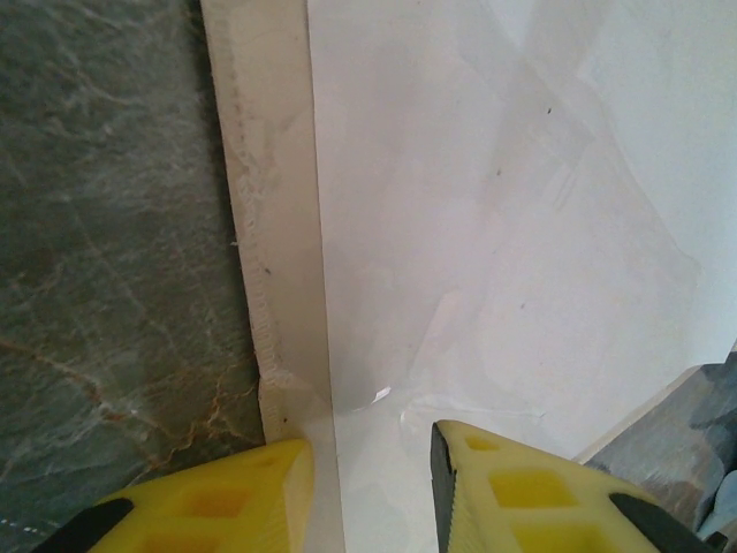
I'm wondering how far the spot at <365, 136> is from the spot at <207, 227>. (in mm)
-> 29 mm
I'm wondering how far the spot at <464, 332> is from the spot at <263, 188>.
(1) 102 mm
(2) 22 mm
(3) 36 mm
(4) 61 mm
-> (4)
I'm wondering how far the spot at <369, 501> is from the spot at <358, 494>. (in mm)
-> 5 mm
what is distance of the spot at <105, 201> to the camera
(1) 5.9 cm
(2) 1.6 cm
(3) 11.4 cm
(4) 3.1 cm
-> (1)
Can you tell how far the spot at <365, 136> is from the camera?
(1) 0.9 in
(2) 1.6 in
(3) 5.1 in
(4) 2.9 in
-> (4)
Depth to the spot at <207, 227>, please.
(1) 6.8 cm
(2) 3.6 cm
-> (1)
